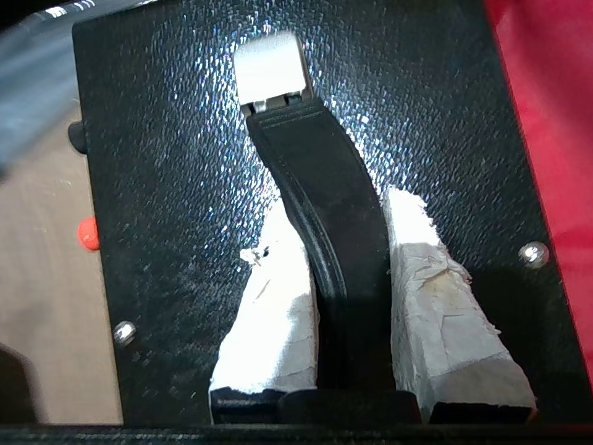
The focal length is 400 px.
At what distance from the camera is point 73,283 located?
527 millimetres

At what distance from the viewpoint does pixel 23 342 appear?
0.526 metres

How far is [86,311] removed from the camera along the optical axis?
1.683ft

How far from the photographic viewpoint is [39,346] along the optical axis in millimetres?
518

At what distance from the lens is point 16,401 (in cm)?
50.4

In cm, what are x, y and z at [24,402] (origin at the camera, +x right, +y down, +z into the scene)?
(-33.9, 22.4, 50.3)

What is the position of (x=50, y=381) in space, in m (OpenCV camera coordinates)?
(-0.306, 0.198, 0.503)

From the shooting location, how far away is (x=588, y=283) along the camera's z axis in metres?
0.204

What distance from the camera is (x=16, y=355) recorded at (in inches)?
20.60

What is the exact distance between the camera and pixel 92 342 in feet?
1.639

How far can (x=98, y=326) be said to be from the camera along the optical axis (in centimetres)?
50.2

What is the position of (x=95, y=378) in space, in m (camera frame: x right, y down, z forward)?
(-0.243, 0.189, 0.487)
